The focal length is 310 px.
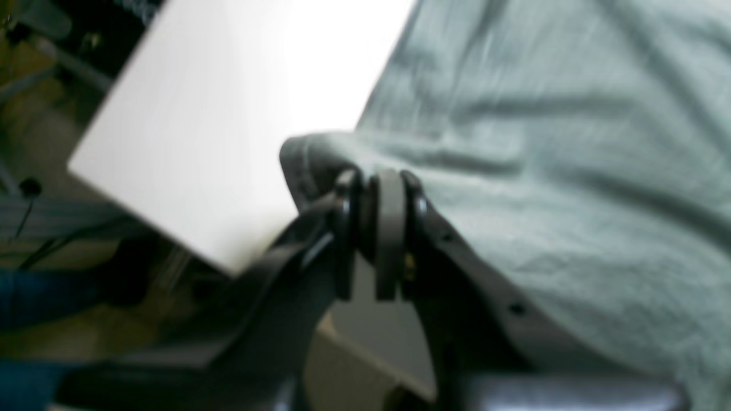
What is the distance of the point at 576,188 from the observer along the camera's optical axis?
0.731ft

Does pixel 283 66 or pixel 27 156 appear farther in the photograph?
pixel 27 156

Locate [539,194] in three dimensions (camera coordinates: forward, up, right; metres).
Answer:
(0.221, 0.010, 0.119)

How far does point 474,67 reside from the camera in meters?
0.230

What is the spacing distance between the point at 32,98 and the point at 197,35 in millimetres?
1250

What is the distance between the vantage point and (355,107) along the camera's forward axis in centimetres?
24.0

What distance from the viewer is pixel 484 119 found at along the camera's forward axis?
0.226 meters

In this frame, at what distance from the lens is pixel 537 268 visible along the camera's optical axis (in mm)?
206

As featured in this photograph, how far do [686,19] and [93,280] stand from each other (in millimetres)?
1140

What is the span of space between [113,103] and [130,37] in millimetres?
589

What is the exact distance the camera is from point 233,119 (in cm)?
24.4

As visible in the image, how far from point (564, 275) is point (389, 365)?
0.447 feet

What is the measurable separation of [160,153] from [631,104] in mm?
359

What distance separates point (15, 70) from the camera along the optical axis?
1.003 meters

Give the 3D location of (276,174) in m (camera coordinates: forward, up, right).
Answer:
(0.239, 0.027, -0.073)

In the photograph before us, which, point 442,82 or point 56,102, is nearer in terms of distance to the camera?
point 442,82

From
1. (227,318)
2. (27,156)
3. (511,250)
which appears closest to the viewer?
(227,318)

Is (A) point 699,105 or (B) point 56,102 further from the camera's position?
(B) point 56,102

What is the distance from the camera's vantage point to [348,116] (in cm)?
24.0

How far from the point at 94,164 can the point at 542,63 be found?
0.355 meters

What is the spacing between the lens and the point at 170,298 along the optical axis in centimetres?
91.1

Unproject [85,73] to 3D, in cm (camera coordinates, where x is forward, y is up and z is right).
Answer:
(65.9, 29.3, -61.9)

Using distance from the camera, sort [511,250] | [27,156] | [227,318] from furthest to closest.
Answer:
[27,156] > [511,250] > [227,318]
